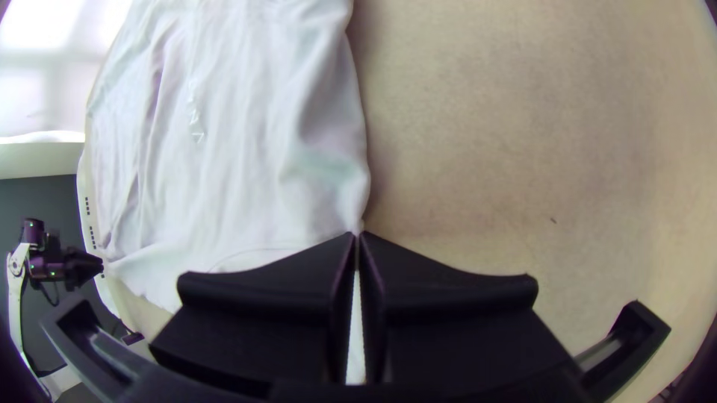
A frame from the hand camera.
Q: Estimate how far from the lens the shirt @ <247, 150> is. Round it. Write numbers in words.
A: six inches
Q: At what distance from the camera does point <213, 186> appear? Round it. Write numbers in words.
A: six inches
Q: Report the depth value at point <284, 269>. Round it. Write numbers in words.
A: two inches
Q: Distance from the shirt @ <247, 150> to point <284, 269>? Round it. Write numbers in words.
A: four inches
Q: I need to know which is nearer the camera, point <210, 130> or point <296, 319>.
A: point <296, 319>
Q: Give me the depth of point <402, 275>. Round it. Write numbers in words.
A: two inches
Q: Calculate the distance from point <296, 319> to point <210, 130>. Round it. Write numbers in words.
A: six inches
